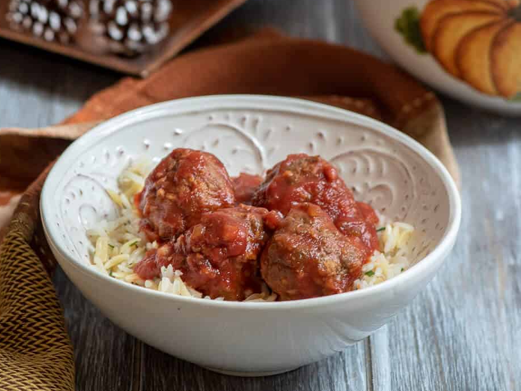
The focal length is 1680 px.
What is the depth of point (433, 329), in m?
0.670
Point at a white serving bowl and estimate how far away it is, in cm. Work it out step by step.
Location: (249, 150)
Opposite edges: (44, 223), (458, 227)
Span in the image = √((458 − 44)² + (227 − 223)²) = 414 px
Real span ≈ 16.3 cm
Distance from the camera = focal length × real span ÷ span in the image = 1680 × 16.3 ÷ 414 = 66.1 cm
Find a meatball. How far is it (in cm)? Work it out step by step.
Location: (217, 252)
Opposite edges: (140, 276), (276, 223)
Span in the image = √((276 − 140)² + (276 − 223)²) = 146 px
Real span ≈ 5.4 cm
Distance from the camera = focal length × real span ÷ span in the image = 1680 × 5.4 ÷ 146 = 62.1 cm
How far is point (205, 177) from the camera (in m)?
0.641
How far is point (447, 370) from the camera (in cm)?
65.1
